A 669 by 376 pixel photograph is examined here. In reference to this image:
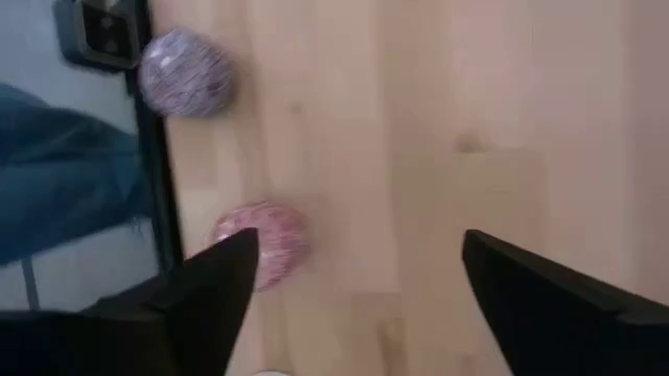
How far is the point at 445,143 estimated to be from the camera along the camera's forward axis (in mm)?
224

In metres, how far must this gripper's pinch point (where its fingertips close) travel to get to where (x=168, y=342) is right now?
0.064

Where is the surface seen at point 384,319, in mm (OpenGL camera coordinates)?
(38, -98, -250)

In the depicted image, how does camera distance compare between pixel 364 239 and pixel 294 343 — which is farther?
pixel 294 343

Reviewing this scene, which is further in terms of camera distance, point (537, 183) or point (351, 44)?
point (351, 44)

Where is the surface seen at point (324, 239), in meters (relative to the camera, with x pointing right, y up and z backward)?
(-0.006, -0.040, -0.257)

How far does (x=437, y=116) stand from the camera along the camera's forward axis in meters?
0.224

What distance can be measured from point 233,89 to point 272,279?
5.74 inches

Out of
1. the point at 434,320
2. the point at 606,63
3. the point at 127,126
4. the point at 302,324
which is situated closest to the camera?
the point at 606,63

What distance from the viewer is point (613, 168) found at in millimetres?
198

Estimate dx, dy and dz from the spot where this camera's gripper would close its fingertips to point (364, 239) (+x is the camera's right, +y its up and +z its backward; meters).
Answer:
(0.013, -0.020, -0.139)

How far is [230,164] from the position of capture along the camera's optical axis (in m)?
0.275

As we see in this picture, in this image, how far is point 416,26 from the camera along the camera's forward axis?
0.222 meters

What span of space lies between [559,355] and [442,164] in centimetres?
16.8

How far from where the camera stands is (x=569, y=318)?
0.066 metres

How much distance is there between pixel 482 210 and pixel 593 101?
0.292 ft

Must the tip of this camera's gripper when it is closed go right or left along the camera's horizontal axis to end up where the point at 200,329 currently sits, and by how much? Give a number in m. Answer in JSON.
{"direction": "left", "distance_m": 0.038}

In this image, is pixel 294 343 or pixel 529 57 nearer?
pixel 529 57

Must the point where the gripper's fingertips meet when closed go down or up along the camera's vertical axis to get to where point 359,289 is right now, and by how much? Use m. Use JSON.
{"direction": "down", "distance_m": 0.059}

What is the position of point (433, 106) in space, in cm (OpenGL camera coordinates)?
(6.7, 5.3, -22.4)

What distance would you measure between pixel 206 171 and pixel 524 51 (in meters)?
0.246

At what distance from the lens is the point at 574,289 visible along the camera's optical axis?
6.7 centimetres

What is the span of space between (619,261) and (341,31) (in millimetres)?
229

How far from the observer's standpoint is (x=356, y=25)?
9.18 inches

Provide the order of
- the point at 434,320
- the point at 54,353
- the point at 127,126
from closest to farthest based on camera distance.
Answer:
the point at 54,353, the point at 434,320, the point at 127,126

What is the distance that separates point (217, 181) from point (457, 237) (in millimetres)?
191

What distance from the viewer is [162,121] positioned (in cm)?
29.2
